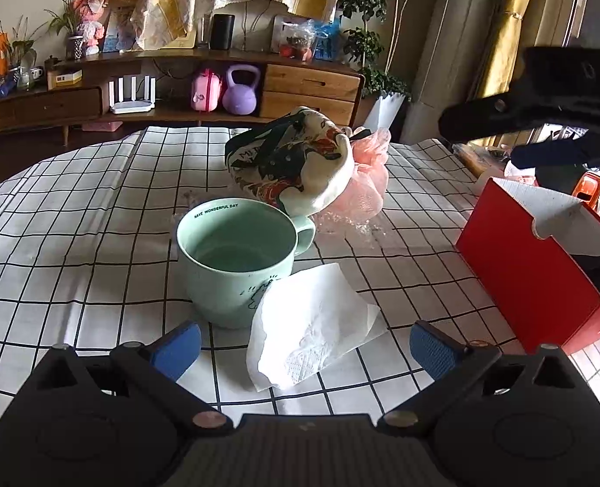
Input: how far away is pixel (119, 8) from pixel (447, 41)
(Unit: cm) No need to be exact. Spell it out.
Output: One hundred eighty-one centimetres.
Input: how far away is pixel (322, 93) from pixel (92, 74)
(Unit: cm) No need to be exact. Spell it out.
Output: One hundred twenty-four centimetres.
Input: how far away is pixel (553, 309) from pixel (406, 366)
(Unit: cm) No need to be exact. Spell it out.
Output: Sixteen centimetres.
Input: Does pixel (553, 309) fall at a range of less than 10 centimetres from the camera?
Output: No.
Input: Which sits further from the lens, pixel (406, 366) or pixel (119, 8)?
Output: Pixel (119, 8).
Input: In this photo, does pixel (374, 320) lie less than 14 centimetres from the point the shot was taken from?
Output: No.
